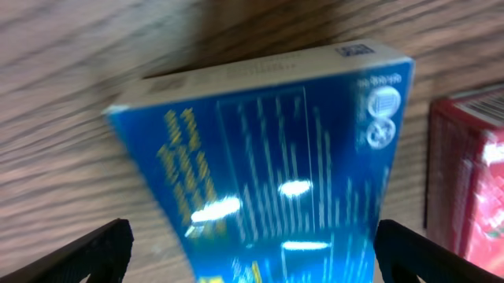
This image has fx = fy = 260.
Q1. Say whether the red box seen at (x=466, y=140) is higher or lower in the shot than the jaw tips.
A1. higher

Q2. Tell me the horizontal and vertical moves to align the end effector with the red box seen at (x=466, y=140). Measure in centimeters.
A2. right by 7.6 cm, up by 3.4 cm

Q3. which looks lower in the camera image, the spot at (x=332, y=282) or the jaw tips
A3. the spot at (x=332, y=282)

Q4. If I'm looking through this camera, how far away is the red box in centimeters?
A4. roughly 8.9 cm

